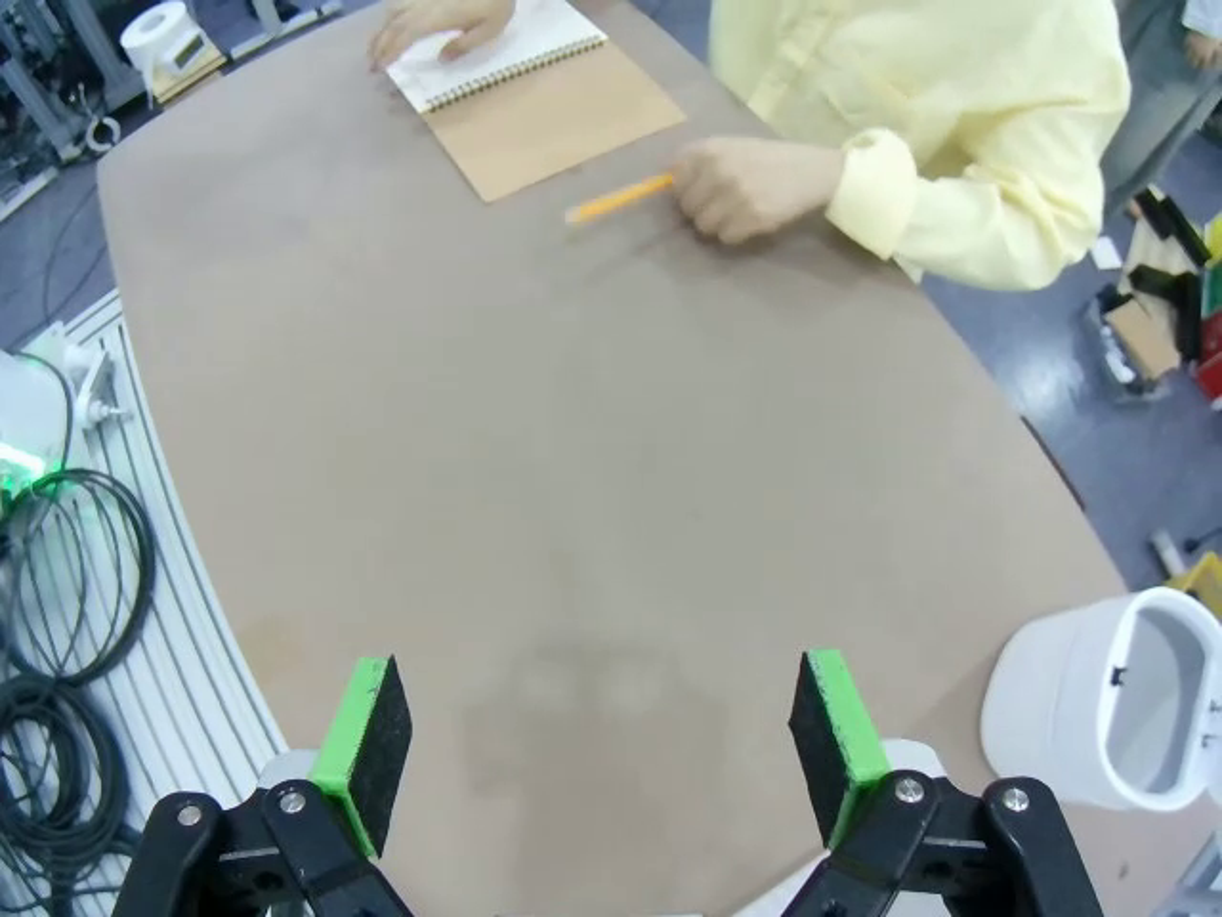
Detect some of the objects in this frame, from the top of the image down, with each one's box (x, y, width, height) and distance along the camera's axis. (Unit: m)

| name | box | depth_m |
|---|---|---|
| spiral notebook | [388, 0, 219, 113] | 0.606 |
| white tape roll | [120, 0, 82, 82] | 1.197 |
| white plastic container | [981, 586, 241, 226] | 0.402 |

